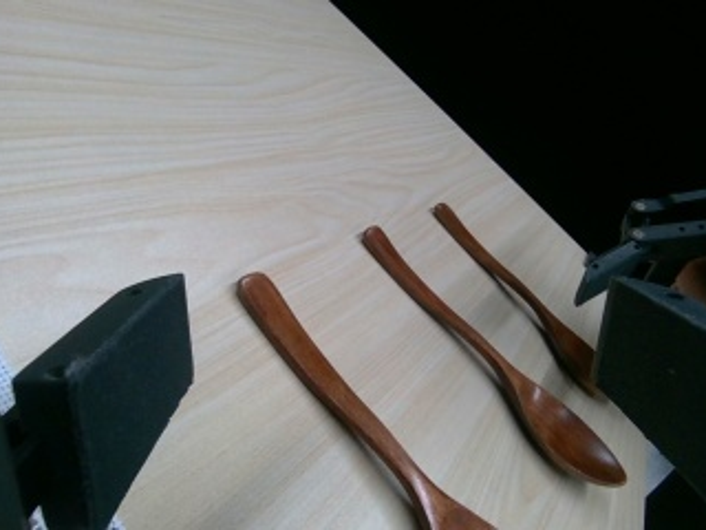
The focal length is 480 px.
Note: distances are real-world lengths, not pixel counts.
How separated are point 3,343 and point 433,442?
16.2 cm

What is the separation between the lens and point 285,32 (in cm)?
42.7

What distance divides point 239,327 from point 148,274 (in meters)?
0.04

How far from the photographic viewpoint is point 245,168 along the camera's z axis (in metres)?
0.26

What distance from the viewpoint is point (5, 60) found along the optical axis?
21.1 centimetres

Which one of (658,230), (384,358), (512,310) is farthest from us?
(512,310)

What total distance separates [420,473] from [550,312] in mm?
197

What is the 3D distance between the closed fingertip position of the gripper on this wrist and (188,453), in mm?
85

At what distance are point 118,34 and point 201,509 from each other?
26.2 cm

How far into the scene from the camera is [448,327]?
269 mm

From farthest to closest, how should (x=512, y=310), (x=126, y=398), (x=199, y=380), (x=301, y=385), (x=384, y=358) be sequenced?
(x=512, y=310)
(x=384, y=358)
(x=301, y=385)
(x=199, y=380)
(x=126, y=398)

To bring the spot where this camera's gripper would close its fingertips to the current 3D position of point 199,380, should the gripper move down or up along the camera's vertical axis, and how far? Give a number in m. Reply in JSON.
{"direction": "down", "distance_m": 0.032}

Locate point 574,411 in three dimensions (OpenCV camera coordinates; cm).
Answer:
(13.3, 8.8, 28.6)

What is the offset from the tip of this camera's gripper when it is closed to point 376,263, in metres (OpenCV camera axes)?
(0.004, -0.008, 0.156)

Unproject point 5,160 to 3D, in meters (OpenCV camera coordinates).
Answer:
(-0.130, -0.039, 0.178)

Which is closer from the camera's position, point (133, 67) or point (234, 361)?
point (234, 361)

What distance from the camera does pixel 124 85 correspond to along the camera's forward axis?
0.814ft

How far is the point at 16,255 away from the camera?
6.17 inches

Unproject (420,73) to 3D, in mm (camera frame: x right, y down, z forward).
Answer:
(191, -540, 1354)

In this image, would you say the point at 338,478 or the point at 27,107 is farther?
the point at 27,107

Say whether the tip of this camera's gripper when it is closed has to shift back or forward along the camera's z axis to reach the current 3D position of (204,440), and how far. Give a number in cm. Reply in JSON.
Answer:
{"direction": "forward", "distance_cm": 3.9}

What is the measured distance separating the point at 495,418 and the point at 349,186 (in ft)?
0.54

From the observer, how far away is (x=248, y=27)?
0.39 meters

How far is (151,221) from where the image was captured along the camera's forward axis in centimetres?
19.8

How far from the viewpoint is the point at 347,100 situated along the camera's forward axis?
40.5cm

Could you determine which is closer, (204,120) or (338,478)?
(338,478)

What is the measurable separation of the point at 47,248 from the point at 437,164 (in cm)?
33.0
